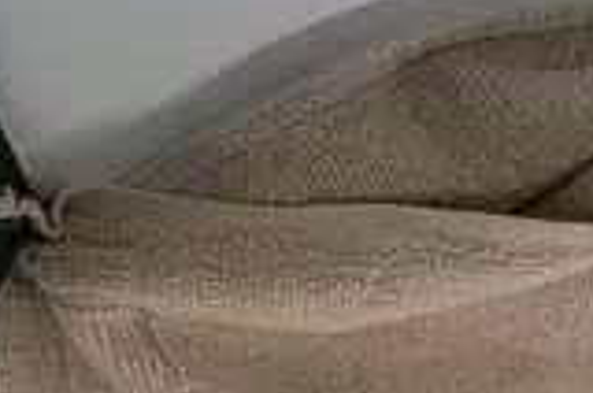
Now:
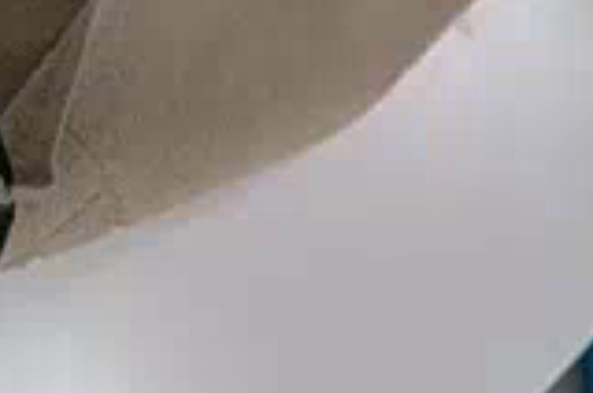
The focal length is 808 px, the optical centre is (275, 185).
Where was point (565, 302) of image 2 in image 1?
out of view
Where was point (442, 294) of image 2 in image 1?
out of view
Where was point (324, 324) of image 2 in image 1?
out of view
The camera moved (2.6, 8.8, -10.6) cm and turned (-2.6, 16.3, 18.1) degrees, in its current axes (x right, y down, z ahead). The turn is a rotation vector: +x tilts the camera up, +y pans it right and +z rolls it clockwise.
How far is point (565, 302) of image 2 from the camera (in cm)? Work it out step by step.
Match in image 1: out of view, so can't triangulate
Estimated depth: about 54.9 cm
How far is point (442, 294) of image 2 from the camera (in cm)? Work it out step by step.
Match in image 1: out of view, so can't triangulate
Estimated depth: about 47.8 cm
